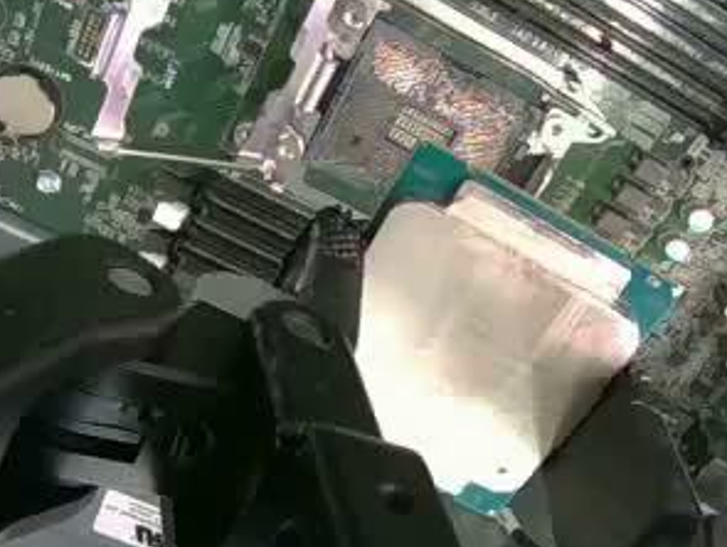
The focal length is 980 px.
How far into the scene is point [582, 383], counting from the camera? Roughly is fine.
Roughly 14 cm.
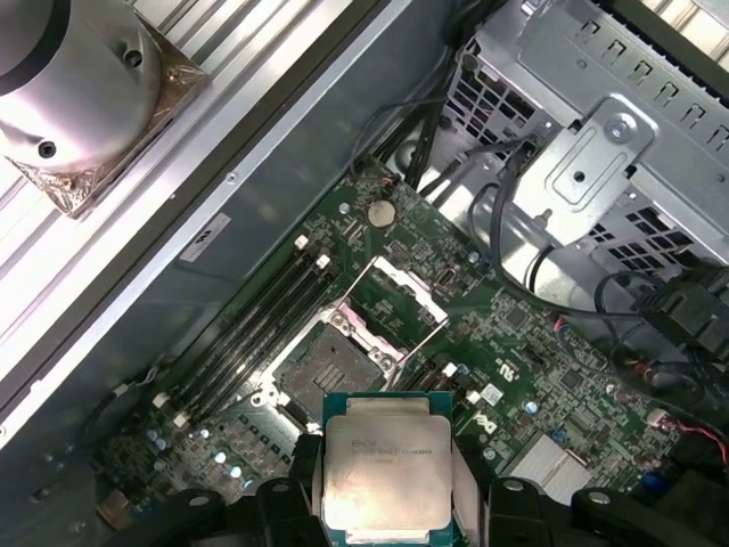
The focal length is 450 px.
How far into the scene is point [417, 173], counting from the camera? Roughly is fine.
Roughly 35 cm.
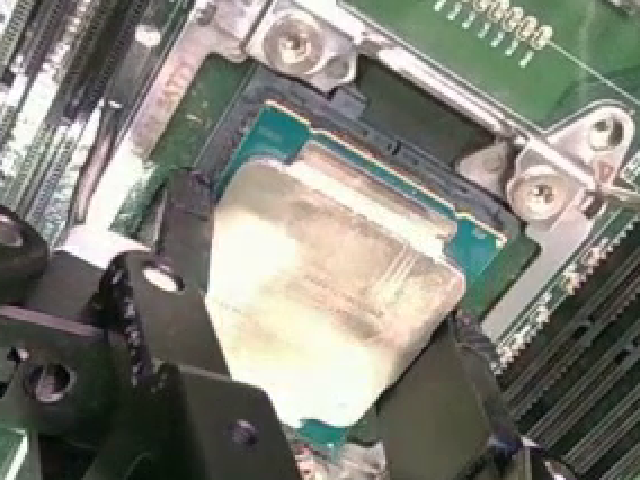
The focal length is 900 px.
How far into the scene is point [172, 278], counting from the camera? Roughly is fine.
Roughly 11 cm.
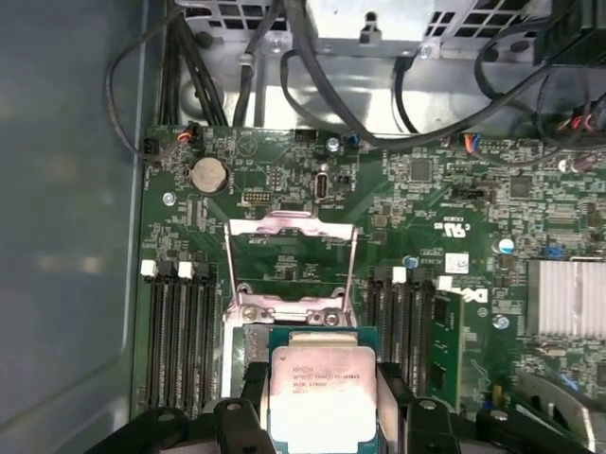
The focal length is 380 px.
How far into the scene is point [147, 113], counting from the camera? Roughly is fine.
Roughly 22 cm.
